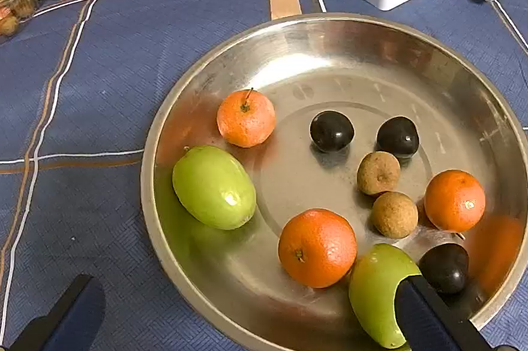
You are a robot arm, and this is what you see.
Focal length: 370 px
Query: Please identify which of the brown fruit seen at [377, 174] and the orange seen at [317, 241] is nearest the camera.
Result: the orange
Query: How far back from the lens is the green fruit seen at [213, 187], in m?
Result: 0.191 m
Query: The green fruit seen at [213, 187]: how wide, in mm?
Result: 50 mm
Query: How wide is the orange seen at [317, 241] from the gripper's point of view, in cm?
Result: 3.8 cm
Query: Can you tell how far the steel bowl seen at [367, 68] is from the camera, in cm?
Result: 25.5 cm
